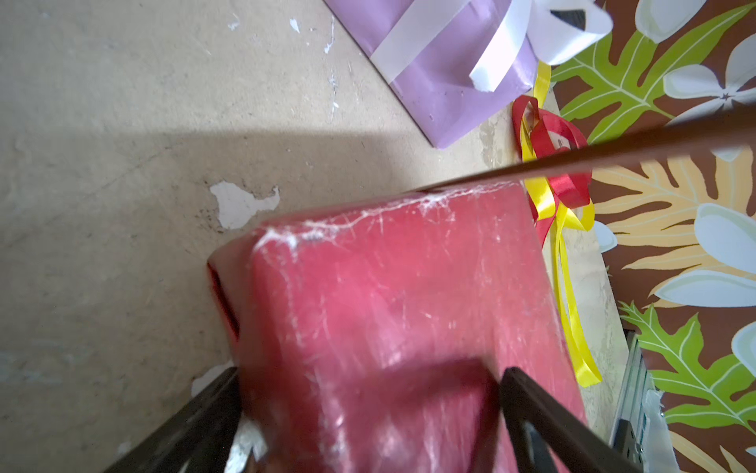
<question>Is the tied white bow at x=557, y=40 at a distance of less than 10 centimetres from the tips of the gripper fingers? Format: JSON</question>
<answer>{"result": false}</answer>
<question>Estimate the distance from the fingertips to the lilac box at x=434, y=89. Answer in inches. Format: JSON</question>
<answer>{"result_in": 6.7}</answer>
